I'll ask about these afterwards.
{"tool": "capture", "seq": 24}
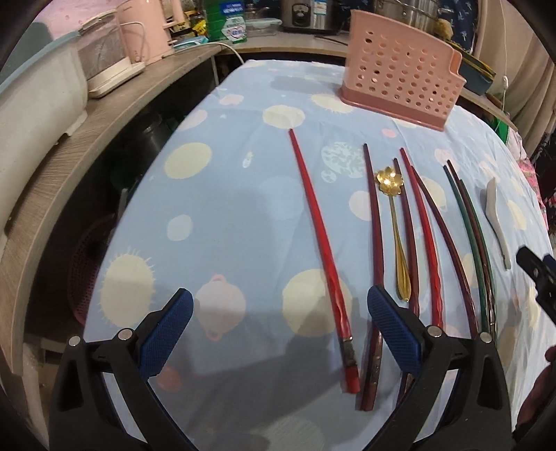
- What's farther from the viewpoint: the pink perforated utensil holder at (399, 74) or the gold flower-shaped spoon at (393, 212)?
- the pink perforated utensil holder
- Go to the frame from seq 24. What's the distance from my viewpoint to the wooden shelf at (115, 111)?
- approximately 8.4in
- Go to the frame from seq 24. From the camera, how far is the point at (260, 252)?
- approximately 5.8in
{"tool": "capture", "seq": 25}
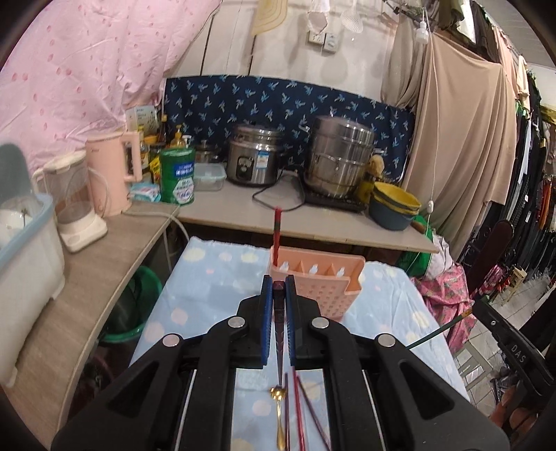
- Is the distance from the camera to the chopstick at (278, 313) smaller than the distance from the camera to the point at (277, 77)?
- yes
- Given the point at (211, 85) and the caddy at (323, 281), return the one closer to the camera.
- the caddy at (323, 281)
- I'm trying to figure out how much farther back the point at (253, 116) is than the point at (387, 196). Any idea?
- approximately 10.1in
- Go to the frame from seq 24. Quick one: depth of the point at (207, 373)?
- approximately 4.1in
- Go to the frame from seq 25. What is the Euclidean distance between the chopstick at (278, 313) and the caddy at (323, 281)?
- approximately 9.4in
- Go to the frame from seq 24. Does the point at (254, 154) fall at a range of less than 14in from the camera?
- yes
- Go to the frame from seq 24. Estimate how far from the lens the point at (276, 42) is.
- approximately 17.9in
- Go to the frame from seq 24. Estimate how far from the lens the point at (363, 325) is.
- approximately 4.8in
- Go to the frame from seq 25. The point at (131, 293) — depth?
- approximately 21.6in
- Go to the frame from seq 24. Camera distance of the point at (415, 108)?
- approximately 9.1in
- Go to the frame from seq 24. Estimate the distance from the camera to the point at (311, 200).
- approximately 6.6in
